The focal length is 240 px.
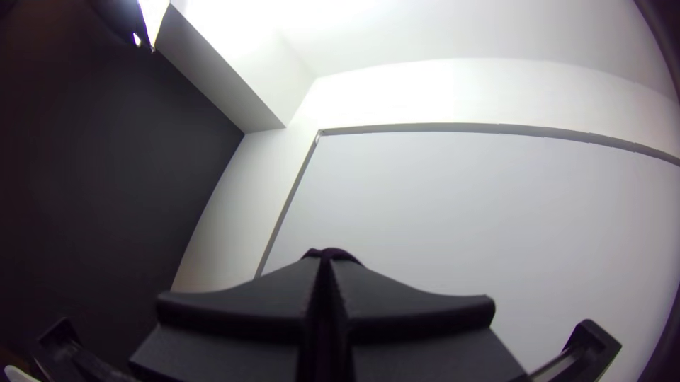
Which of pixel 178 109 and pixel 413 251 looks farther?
pixel 178 109

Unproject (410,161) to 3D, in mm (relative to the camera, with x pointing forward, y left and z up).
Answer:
(660, -249, 96)

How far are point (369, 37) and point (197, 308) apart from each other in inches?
43.00

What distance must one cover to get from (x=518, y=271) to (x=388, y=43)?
93.8 centimetres

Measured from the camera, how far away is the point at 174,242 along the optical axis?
1025mm

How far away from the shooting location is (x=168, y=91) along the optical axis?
92.9cm

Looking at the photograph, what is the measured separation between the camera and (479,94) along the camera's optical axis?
0.623 m

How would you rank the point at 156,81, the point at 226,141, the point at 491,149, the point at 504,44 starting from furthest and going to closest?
the point at 226,141
the point at 156,81
the point at 504,44
the point at 491,149

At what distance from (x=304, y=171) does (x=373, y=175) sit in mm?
277

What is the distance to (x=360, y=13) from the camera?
77.4cm

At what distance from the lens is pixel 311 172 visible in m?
0.852

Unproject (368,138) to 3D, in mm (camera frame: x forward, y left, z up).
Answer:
(796, -154, 192)

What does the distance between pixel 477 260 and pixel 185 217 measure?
1.187 meters

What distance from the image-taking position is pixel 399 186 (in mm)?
642

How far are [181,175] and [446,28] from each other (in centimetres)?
131.8

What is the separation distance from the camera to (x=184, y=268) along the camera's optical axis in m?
0.979

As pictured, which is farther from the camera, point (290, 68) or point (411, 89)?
point (290, 68)

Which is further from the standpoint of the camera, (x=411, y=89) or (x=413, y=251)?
(x=411, y=89)

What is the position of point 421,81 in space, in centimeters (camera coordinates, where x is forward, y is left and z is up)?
(78.6, -36.8, 42.4)

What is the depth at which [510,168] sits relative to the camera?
0.475m

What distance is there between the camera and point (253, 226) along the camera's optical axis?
0.859 metres

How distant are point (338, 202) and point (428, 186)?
26.6cm

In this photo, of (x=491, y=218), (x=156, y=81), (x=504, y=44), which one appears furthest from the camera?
(x=156, y=81)
